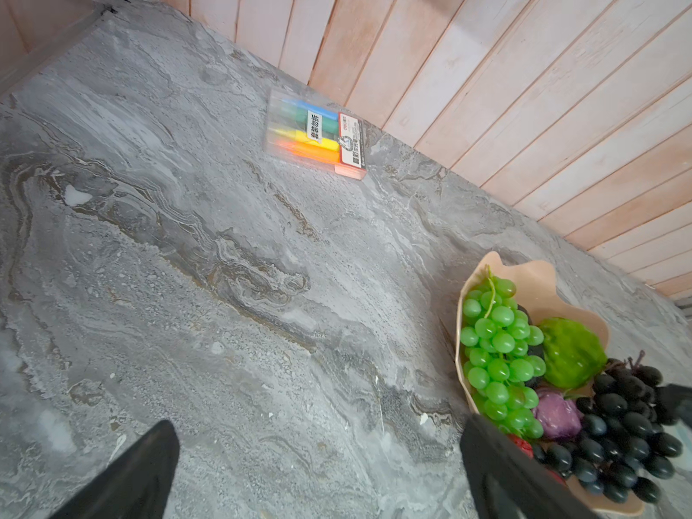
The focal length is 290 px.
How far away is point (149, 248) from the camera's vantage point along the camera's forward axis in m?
0.25

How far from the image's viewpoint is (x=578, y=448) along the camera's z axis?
28.4 centimetres

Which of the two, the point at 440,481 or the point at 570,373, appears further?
the point at 570,373

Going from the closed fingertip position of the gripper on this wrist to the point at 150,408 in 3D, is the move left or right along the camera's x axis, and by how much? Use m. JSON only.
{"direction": "left", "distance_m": 0.139}

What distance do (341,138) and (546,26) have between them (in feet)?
0.86

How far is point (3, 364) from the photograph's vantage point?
176mm

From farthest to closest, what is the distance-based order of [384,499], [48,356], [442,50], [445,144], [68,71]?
[445,144], [442,50], [68,71], [384,499], [48,356]

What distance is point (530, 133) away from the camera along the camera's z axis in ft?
1.52

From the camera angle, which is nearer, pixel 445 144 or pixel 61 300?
pixel 61 300

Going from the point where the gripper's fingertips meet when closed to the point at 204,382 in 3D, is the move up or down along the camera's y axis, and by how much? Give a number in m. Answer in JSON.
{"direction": "down", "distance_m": 0.042}

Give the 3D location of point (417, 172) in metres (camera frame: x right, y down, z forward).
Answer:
(0.107, -0.125, 0.463)

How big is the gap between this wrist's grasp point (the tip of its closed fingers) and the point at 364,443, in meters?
0.20

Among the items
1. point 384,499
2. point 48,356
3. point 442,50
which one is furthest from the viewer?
point 442,50

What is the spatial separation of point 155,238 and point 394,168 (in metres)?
0.33

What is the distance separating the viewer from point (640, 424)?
0.28 meters

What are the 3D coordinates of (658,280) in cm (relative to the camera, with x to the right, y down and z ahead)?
(62.8, 3.9, 64.9)

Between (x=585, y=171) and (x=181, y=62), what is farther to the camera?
(x=585, y=171)

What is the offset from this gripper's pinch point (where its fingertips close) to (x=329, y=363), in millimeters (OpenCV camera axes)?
(-8, 42, 186)

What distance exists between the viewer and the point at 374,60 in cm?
41.3

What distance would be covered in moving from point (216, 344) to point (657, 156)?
2.071ft

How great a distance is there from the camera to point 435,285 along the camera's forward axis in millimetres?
382

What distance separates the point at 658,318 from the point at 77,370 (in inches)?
34.08

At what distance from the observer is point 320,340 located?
0.935 feet

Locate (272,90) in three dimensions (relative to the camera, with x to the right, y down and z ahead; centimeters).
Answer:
(-9.7, -20.6, 37.6)

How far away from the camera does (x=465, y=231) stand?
45.3cm

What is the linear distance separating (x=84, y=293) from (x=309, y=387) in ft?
0.65

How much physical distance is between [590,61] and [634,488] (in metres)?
0.43
